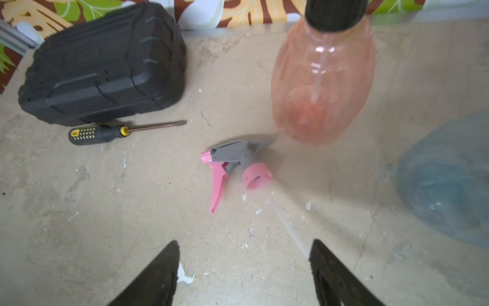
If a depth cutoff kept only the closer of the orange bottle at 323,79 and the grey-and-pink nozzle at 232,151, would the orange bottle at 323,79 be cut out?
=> No
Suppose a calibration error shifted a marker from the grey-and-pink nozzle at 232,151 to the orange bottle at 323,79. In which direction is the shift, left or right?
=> Right
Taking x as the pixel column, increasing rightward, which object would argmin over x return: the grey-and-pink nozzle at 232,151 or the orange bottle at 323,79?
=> The grey-and-pink nozzle
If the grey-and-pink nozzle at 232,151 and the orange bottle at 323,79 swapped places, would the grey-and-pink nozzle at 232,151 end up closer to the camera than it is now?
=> Yes
